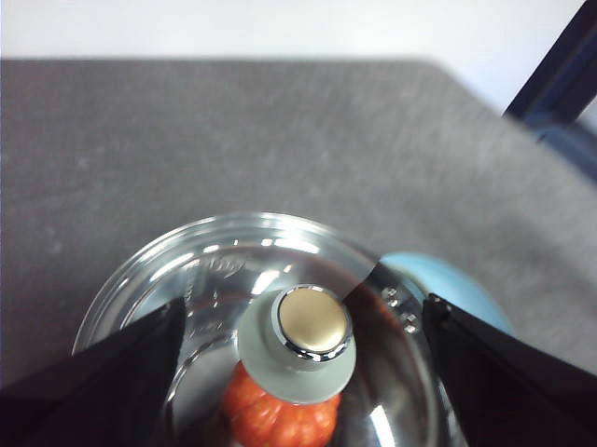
The z-distance from the camera to the lid is 22.6 centimetres.
The width of the lid is 6.3 centimetres.
